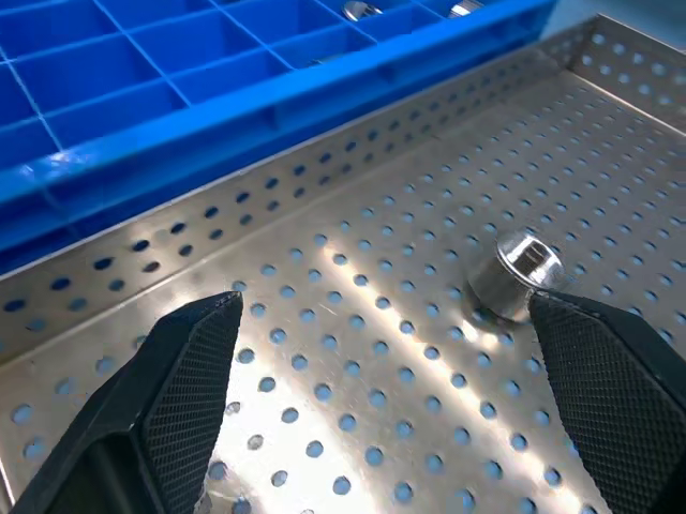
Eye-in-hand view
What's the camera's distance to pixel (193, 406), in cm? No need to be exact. 7 cm
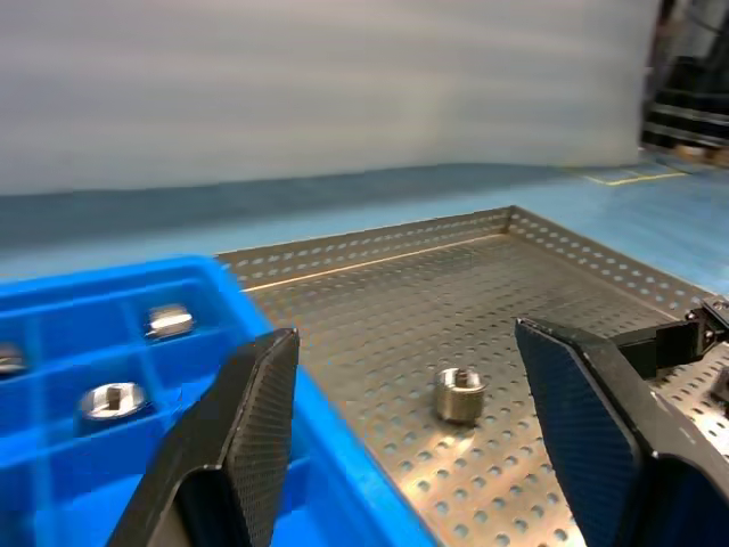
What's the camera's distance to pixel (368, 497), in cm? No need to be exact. 16 cm
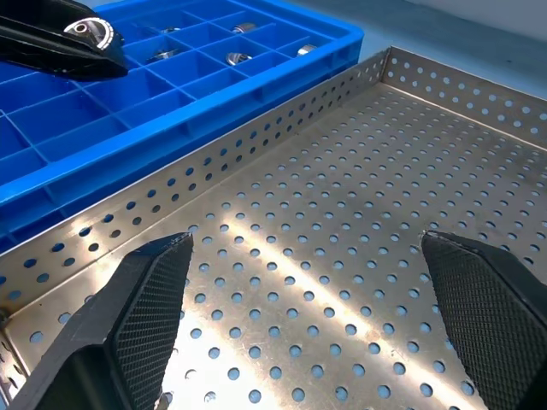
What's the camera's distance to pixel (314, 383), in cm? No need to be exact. 17 cm
